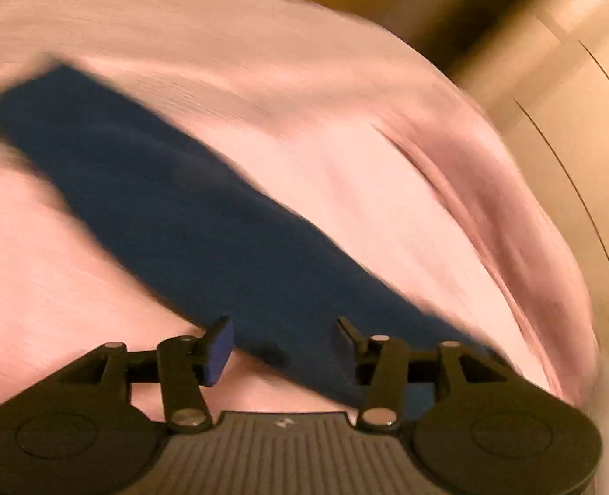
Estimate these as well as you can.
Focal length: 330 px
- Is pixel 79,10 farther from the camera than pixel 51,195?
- yes
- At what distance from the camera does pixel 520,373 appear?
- 40.1cm
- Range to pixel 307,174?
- 30.0cm
